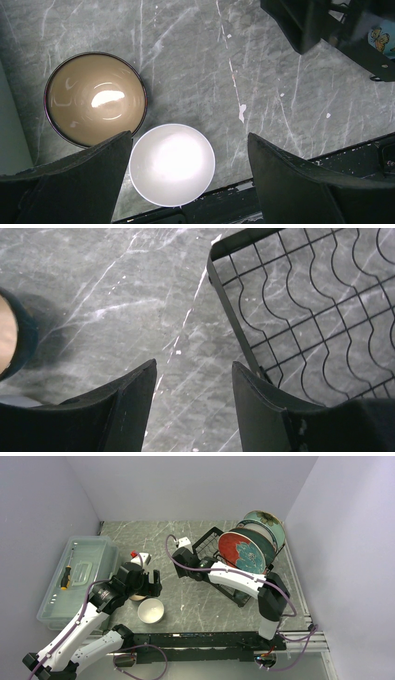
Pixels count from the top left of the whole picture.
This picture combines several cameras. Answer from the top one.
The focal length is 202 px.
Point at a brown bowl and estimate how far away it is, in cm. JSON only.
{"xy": [96, 99], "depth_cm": 29.9}
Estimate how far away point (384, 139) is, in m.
0.41
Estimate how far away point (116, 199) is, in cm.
12.3
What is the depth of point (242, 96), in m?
0.35
